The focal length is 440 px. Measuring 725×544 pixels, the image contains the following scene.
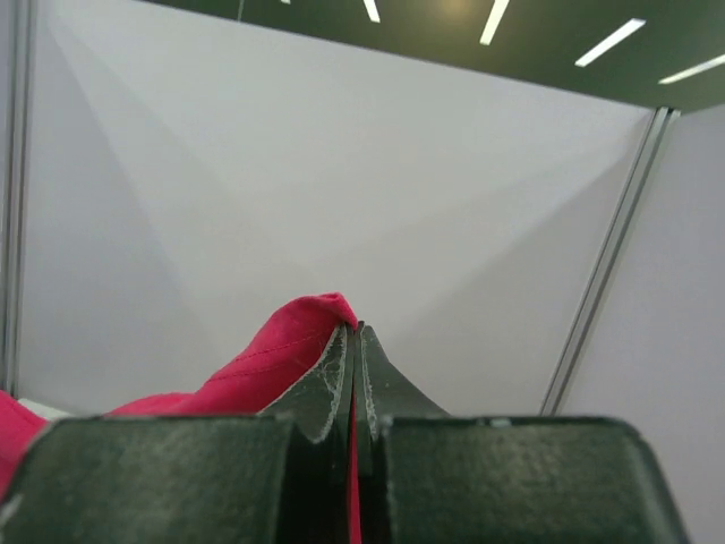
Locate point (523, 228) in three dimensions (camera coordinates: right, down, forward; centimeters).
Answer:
(29.8, -8.2, 80.7)

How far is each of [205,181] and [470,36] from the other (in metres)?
1.86

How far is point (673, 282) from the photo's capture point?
611mm

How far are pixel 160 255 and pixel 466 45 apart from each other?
1.96 metres

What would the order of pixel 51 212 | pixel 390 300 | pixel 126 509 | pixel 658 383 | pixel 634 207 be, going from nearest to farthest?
pixel 126 509 < pixel 658 383 < pixel 634 207 < pixel 390 300 < pixel 51 212

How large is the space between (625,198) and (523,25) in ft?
5.79

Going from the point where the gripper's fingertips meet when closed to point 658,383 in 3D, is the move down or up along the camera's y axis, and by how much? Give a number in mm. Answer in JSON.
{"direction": "down", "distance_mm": 129}

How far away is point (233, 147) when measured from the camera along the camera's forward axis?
0.87m

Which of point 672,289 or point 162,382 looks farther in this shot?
point 162,382

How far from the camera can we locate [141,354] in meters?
1.00

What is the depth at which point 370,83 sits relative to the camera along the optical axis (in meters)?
0.80

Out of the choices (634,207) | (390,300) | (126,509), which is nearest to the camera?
(126,509)

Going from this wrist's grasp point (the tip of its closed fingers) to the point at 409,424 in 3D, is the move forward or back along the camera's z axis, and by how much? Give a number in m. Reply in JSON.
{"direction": "back", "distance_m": 0.115}

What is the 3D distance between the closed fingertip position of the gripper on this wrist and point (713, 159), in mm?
669

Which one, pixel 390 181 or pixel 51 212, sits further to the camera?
pixel 51 212

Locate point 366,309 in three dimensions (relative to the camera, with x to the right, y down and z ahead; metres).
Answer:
(0.012, 0.074, 0.891)

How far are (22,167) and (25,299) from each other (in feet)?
1.00

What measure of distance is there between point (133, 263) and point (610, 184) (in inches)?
37.70

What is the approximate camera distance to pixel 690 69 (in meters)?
2.06

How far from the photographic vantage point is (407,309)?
0.88 m

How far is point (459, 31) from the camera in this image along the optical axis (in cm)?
220.4

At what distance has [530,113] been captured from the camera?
0.76 metres

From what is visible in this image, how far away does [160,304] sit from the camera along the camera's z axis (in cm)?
96.7

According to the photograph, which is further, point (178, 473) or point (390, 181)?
point (390, 181)

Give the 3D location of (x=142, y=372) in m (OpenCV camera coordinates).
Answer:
(-0.502, 0.228, 1.012)

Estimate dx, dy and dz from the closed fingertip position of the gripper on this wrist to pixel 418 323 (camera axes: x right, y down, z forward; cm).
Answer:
(11.7, 7.9, 72.9)

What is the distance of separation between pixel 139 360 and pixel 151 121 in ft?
1.73
